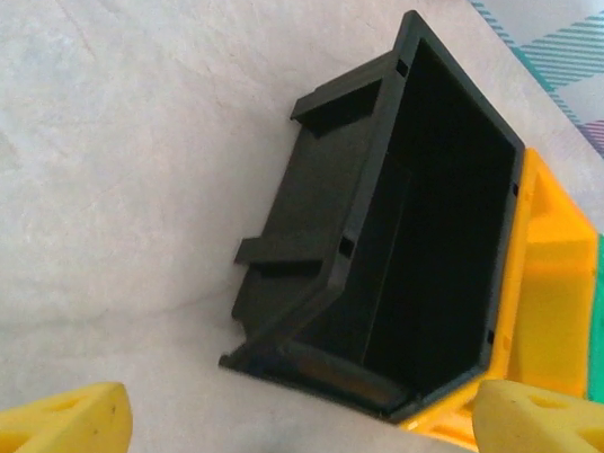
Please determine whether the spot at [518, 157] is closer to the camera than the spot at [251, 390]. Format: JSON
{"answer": false}
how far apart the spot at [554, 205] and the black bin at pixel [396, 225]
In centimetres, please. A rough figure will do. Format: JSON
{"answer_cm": 11}
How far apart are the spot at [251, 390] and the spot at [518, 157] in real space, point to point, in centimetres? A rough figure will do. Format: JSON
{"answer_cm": 20}
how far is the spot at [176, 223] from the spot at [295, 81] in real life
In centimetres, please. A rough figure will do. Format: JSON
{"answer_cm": 12}
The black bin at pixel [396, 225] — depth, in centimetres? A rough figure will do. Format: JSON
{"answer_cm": 30}
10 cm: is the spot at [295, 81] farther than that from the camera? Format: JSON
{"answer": true}
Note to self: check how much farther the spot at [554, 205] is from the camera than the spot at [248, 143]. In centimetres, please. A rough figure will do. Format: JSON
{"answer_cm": 7}
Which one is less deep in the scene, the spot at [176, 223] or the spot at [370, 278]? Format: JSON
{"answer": "spot at [176, 223]"}
